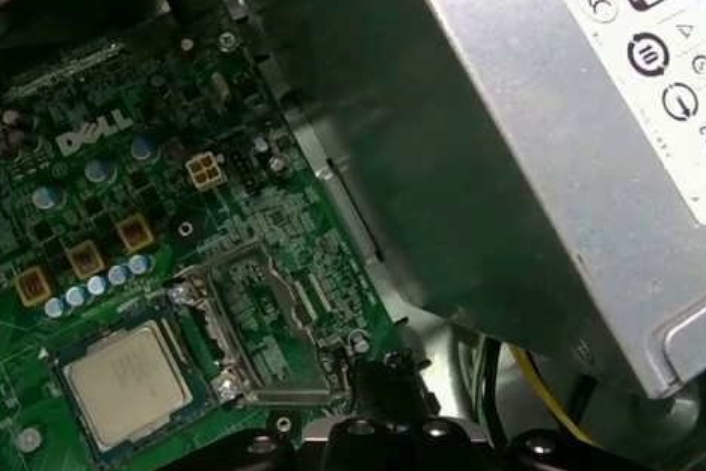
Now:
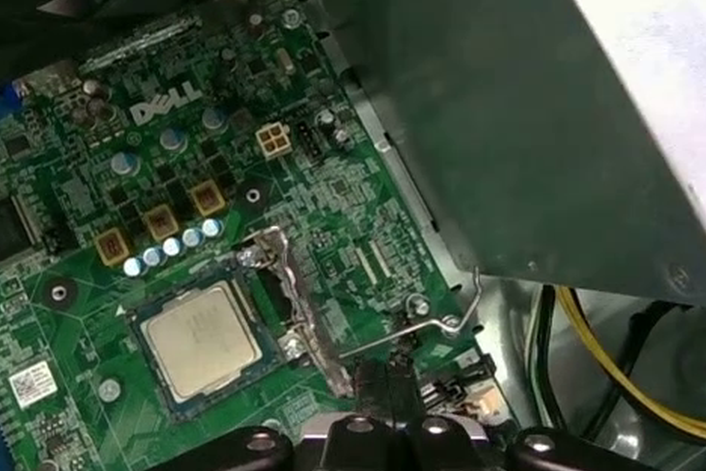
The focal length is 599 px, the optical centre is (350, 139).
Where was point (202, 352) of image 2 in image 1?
[129, 397]
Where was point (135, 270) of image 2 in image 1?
[57, 311]
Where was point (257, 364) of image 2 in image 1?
[187, 408]
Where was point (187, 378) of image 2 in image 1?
[112, 425]
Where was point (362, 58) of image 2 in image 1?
[303, 81]
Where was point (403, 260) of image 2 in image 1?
[344, 294]
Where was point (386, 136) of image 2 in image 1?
[329, 163]
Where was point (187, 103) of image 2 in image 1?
[117, 132]
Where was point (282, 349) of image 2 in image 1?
[216, 391]
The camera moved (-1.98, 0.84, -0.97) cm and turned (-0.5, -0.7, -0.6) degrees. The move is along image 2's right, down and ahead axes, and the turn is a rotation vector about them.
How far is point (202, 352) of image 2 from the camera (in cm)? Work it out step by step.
Match in image 1: (129, 397)
Lens distortion: small
With the camera's turn undone = (129, 397) rotated by (0.5, 0.7, 0.6) degrees = (135, 387)
Shift in x = 135 − 202 = -67 px
Pixels from centre = 135 − 350 = -215 px
Depth = (focal length × move right − pixels from centre × move ahead) / shift = (599 × (-1.98) − (-215) × (-0.97)) / (-67) = (-1186.02 − 208.55) / (-67) = -1394.57 / (-67) = 20.8 cm
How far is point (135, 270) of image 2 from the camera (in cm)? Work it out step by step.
Match in image 1: (57, 311)
Lens distortion: small
With the camera's turn undone = (57, 311) rotated by (0.5, 0.7, 0.6) degrees = (65, 301)
Shift in x = 65 − 135 = -70 px
Pixels from centre = 65 − 350 = -285 px
Depth = (focal length × move right − pixels from centre × move ahead) / shift = (599 × (-1.98) − (-285) × (-0.97)) / (-70) = (-1186.02 − 276.45) / (-70) = -1462.47 / (-70) = 20.9 cm
